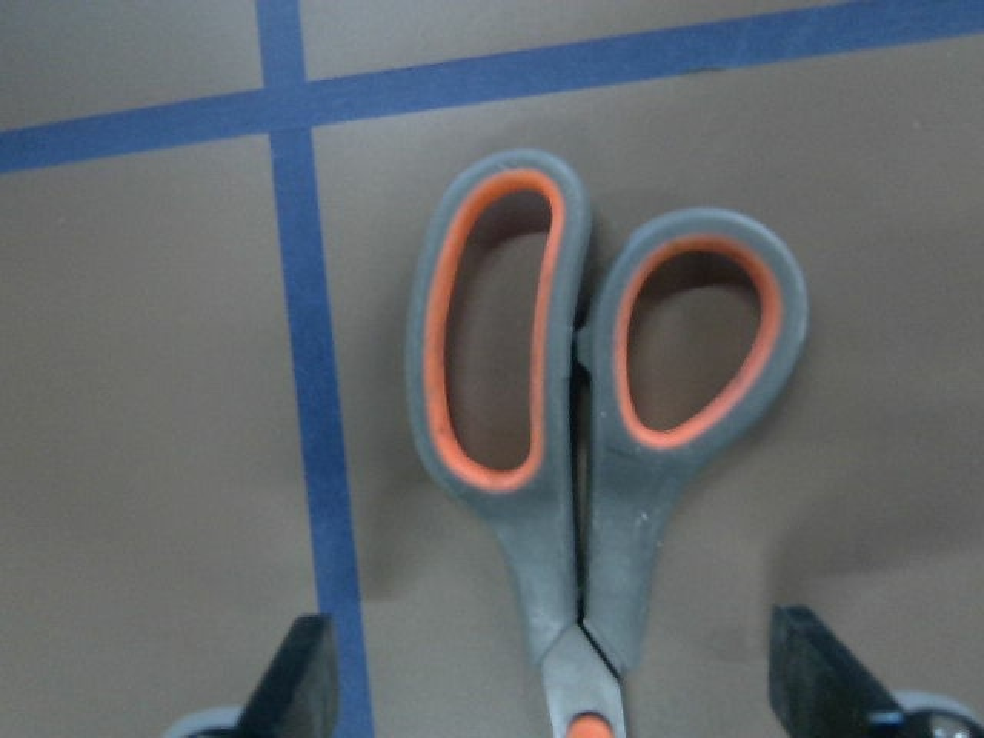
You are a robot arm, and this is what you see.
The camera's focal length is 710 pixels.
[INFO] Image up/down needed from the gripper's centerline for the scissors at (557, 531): Up.
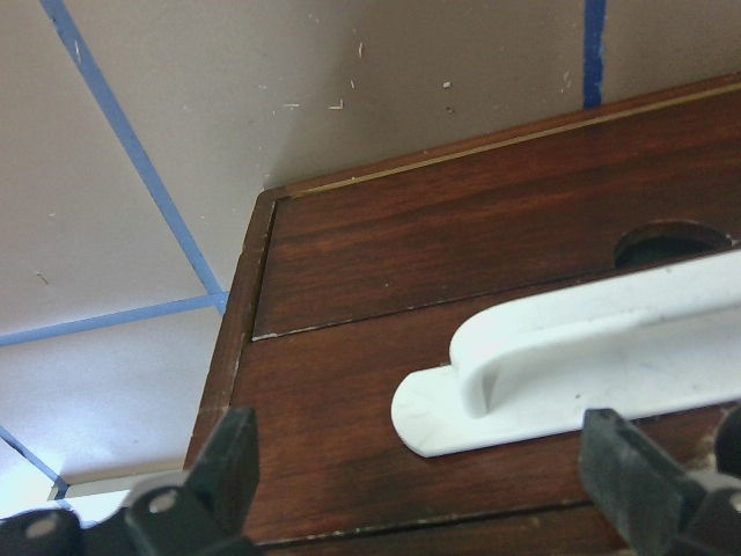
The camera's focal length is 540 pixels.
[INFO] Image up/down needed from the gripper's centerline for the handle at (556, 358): Up.
